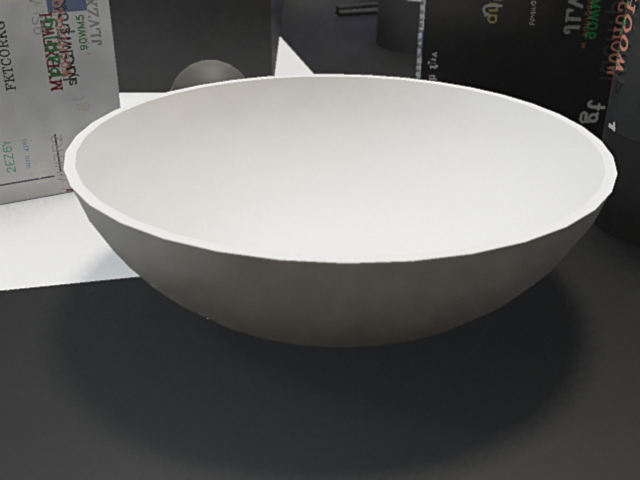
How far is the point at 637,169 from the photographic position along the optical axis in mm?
275

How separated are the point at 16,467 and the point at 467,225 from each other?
0.169m

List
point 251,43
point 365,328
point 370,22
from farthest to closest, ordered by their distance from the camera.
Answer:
point 370,22, point 251,43, point 365,328

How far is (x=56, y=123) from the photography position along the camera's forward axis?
31.1cm

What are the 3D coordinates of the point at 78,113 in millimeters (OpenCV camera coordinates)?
(-102, -53, 314)

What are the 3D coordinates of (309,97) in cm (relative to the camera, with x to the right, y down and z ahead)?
(-0.4, -5.9, 30.7)

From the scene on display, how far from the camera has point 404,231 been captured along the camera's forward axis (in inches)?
11.13

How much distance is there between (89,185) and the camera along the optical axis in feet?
0.729

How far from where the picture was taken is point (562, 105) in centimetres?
37.4

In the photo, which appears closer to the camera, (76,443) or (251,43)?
(76,443)

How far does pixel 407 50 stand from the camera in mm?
583

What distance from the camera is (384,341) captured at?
19.5cm

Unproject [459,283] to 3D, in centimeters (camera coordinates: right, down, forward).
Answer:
(3.2, 1.0, 17.1)

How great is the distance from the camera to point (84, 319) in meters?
0.235

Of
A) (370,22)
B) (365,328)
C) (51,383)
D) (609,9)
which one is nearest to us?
(365,328)

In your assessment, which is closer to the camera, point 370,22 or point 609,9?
point 609,9

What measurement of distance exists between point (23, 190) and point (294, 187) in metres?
0.117

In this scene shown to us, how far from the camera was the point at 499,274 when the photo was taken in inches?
6.90

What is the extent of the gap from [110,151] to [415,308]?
0.127 m

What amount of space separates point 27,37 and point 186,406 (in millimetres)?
175

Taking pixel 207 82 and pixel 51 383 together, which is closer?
pixel 51 383

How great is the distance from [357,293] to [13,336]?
11.9 centimetres

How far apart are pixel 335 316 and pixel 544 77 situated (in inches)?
9.57
